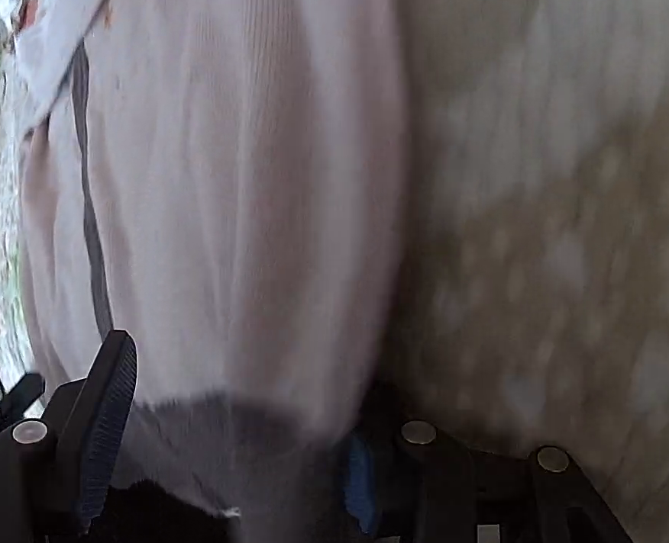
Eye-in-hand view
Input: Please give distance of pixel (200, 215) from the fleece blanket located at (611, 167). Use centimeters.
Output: About 11.4 centimeters, straight-line.
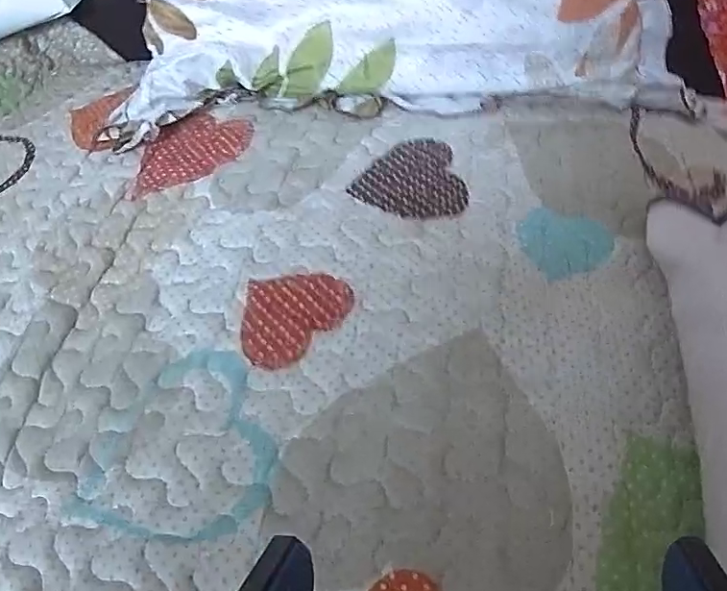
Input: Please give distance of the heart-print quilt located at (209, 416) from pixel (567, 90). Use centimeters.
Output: About 33.2 centimeters, straight-line.
